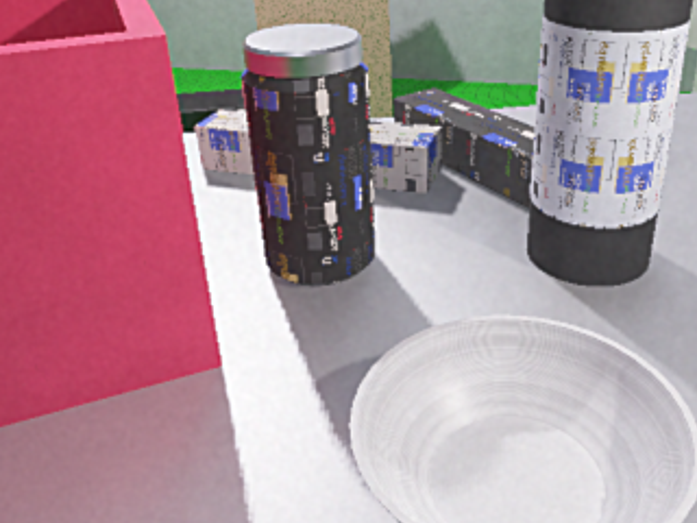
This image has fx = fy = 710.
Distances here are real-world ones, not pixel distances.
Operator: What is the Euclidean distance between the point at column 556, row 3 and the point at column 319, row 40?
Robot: about 0.126 meters
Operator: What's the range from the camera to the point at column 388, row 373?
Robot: about 0.309 meters
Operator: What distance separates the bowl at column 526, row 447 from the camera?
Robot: about 0.307 meters
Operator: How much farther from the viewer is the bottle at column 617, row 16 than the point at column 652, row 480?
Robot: about 0.060 meters
